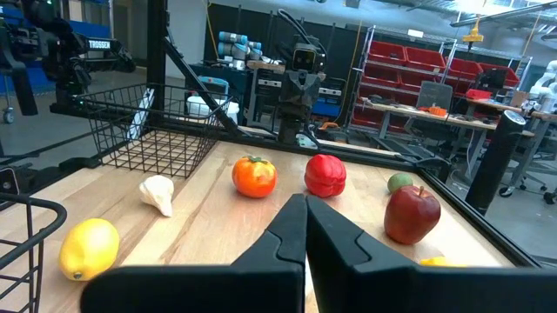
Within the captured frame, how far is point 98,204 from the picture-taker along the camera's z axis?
0.398 metres

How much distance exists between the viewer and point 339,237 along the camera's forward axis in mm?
71

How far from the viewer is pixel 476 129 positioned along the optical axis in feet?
10.794

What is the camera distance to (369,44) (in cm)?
373.0

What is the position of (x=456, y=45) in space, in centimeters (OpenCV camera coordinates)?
(243.0, -154.5, 384.7)

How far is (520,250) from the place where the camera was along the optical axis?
0.441m

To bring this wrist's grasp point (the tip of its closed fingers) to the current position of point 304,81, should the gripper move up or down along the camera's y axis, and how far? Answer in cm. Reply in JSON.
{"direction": "up", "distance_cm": 17.4}

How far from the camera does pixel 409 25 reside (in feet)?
12.635

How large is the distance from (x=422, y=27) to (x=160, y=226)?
450.1 cm

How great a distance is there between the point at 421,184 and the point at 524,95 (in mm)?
3442

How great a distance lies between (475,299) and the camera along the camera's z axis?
0.036 meters

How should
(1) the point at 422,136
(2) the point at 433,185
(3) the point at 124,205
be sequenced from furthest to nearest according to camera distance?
(1) the point at 422,136, (2) the point at 433,185, (3) the point at 124,205

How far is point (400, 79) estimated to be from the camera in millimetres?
3792

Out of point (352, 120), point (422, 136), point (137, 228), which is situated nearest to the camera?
point (137, 228)

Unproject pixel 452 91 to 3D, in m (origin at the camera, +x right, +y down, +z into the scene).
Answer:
(2.164, -0.826, 3.501)

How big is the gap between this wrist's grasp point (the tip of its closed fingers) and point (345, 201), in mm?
451

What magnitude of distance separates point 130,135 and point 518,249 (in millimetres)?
784

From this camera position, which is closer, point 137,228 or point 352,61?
point 137,228

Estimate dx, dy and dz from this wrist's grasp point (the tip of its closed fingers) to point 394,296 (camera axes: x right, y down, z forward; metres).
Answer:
(0.006, 0.002, -0.068)

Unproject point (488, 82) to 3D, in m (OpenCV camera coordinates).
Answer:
(2.846, -1.032, 3.809)

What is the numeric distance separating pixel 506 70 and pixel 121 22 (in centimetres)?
549.4

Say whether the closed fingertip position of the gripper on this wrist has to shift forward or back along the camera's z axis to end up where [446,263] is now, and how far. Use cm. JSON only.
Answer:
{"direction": "forward", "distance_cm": 22.2}

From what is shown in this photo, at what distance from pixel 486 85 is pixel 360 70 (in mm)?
1791

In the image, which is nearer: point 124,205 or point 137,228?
point 137,228

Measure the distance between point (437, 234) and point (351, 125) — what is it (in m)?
3.461

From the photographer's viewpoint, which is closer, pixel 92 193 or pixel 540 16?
pixel 92 193

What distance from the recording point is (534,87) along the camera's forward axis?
9.749ft
